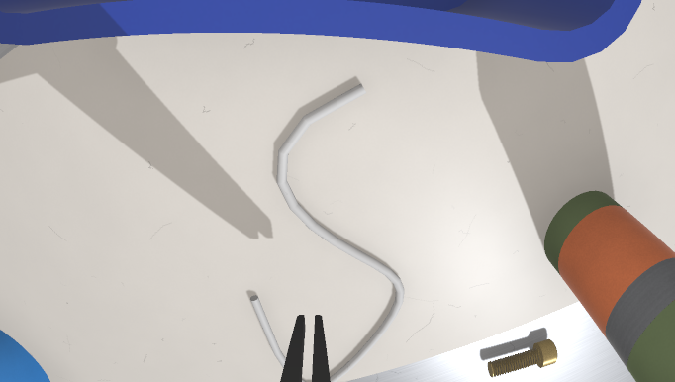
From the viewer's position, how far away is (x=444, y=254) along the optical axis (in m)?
0.181

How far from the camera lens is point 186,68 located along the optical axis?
13.8 cm

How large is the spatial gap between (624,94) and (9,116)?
269 mm

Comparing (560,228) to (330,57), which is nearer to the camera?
(330,57)

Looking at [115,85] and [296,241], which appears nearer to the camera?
[115,85]

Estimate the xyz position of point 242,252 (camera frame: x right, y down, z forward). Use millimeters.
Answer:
(-40, 26, 174)

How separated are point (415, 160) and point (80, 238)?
152 mm

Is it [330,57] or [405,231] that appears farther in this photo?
[405,231]

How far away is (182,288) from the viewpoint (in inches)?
7.12

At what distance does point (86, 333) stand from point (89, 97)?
5.27 inches

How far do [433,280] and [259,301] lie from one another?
0.264ft

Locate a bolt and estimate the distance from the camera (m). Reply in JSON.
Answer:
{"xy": [526, 358], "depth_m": 0.208}

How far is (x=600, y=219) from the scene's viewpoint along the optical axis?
0.153m

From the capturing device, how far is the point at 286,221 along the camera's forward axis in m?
0.168

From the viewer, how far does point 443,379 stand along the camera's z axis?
0.223 meters

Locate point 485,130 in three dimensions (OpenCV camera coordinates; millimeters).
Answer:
(58, -24, 156)

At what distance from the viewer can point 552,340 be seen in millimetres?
218

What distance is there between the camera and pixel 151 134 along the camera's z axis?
148mm

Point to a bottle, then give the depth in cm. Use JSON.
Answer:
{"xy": [654, 313], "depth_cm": 10.9}
